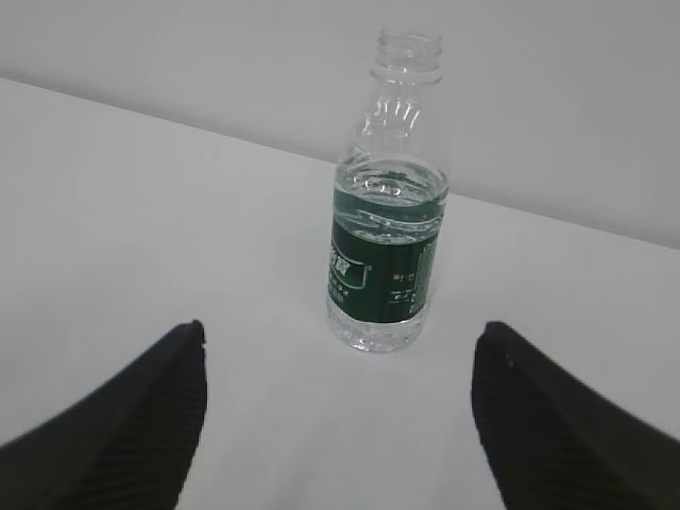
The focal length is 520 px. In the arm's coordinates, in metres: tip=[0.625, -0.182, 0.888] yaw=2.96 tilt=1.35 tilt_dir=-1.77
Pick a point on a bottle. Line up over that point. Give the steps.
Bottle: at (389, 211)
Where the gripper would land: below the image
Offset right in the image ≈ 0.032 m
Offset up in the image ≈ 0.130 m
Image right, in the arm's axes = (cos(yaw), sin(yaw)) = (cos(2.96), sin(2.96)) = (-0.984, 0.181)
Image up, in the arm's axes = (-sin(yaw), cos(yaw)) = (-0.181, -0.984)
Move = offset right × image right + offset up × image up = 0.032 × (-0.984, 0.181) + 0.130 × (-0.181, -0.984) = (-0.055, -0.122) m
Target = tip + move = (0.625, -0.182) + (-0.055, -0.122) = (0.570, -0.304) m
Length of the move = √((-0.055)² + (-0.122)²) = 0.134 m
Lined up before the move (within 0.02 m)? 0.134 ≥ 0.02, so no
